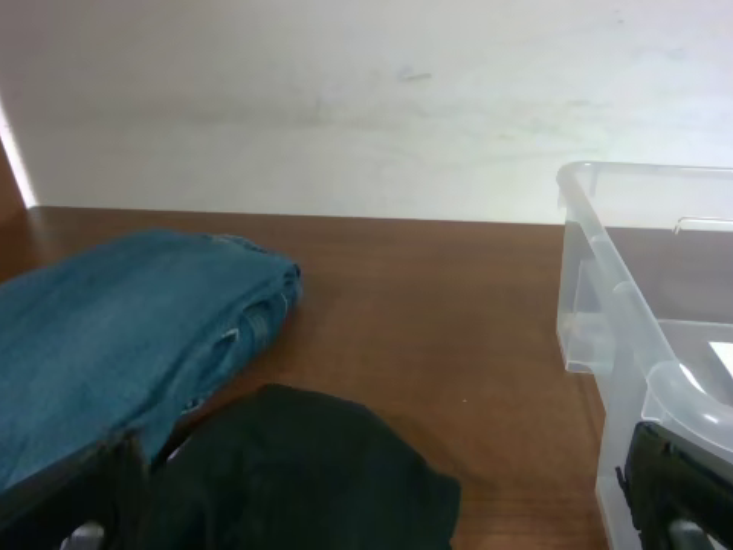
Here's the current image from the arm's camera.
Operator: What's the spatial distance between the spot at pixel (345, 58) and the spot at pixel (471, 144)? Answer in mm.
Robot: 170 mm
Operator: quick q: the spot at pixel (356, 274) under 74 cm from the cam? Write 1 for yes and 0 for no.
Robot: 1
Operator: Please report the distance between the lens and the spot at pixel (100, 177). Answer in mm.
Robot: 667 mm
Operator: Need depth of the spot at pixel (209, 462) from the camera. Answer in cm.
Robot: 25.3 cm
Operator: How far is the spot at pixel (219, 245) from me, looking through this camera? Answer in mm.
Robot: 442 mm
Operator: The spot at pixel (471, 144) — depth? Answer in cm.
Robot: 57.2 cm
